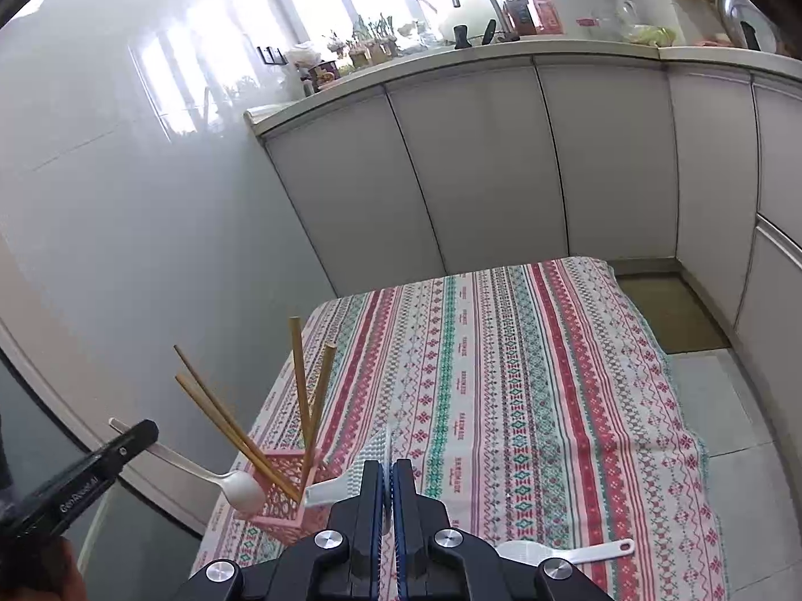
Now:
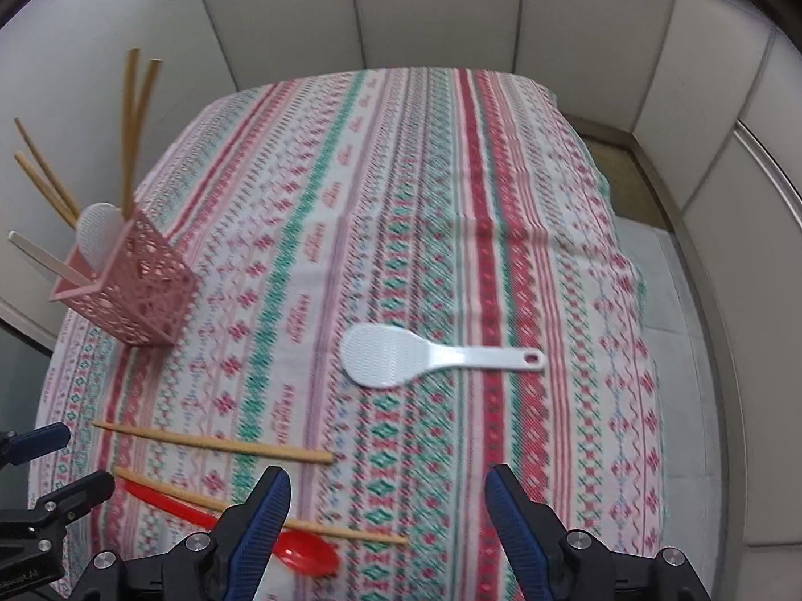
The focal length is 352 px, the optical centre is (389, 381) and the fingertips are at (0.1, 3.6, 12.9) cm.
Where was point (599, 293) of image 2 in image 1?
[672, 480]
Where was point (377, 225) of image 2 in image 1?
[504, 458]
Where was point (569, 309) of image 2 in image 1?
[650, 500]
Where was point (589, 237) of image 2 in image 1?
[661, 430]
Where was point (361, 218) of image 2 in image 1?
[490, 452]
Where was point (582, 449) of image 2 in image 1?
out of view
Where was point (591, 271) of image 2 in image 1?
[664, 462]
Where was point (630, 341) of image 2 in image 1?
[696, 510]
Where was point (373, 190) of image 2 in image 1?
[493, 421]
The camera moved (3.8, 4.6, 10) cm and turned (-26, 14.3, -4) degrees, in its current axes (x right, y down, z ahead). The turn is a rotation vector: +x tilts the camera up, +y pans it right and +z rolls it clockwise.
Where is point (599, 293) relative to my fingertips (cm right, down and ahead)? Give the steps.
Same point in image 1: (672, 480)
Lens distortion: too large to triangulate
Depth by eye: about 23.3 cm
Right of the camera: about 16.4 cm
Down from the camera: about -6.8 cm
Offset = (right, down, depth) - fingertips = (16.4, -6.8, 23.3) - (0.1, 3.6, 12.9) = (16.3, -10.4, 10.4) cm
Would the fingertips close on that exact spot? no
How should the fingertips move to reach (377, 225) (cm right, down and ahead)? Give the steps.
Same point in image 1: (504, 458)
Lens distortion: too large to triangulate
Depth by eye: about 26.8 cm
Right of the camera: about -1.0 cm
Down from the camera: about -12.7 cm
Offset = (right, down, depth) - fingertips = (-1.0, -12.7, 26.8) - (0.1, 3.6, 12.9) = (-1.1, -16.3, 13.9) cm
Would the fingertips close on that exact spot? no
